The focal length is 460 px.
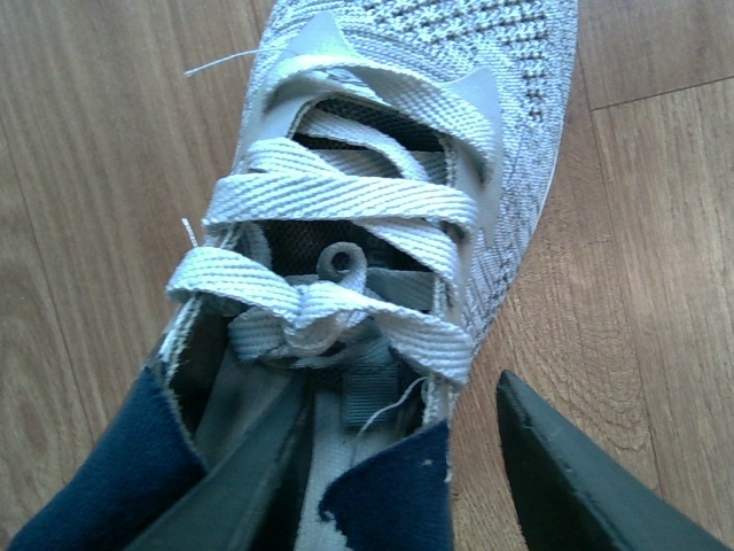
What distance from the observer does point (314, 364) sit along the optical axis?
3.52 inches

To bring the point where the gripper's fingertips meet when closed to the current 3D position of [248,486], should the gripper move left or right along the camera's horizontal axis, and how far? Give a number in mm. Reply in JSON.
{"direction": "left", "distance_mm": 25}

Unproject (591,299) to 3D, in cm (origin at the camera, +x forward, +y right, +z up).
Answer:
(16.2, 8.0, -0.6)

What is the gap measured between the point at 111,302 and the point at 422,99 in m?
0.149

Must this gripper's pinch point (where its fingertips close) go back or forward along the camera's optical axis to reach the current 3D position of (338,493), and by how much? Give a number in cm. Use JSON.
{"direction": "back", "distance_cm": 3.8}

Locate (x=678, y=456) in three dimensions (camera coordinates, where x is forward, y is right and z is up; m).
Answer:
(0.164, 0.113, -0.063)

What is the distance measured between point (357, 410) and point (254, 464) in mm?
28

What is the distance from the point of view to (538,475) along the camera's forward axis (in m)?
0.076

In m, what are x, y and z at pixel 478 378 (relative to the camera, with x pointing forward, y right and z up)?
(0.166, 0.041, -0.035)

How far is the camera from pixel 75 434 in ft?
0.594

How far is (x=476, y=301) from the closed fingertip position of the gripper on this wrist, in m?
0.024

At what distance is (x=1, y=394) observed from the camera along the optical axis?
182 millimetres

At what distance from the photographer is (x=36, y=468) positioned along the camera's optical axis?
0.601 ft

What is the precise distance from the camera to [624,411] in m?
0.164

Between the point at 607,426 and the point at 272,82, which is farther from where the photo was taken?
the point at 607,426

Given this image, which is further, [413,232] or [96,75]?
[96,75]

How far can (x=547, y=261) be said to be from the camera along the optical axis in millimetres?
162

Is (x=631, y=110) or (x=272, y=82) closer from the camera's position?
(x=272, y=82)

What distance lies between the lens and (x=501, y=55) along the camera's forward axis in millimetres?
109

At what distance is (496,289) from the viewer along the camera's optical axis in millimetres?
111

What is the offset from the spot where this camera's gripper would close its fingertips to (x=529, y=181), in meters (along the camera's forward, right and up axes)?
(0.015, 0.033, 0.048)

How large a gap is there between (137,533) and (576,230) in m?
0.154

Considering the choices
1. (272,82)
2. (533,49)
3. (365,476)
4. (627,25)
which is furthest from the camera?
(627,25)

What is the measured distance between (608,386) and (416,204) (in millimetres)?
126

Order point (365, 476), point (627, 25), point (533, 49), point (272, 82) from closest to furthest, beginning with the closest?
point (365, 476), point (272, 82), point (533, 49), point (627, 25)

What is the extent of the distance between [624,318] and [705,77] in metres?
0.086
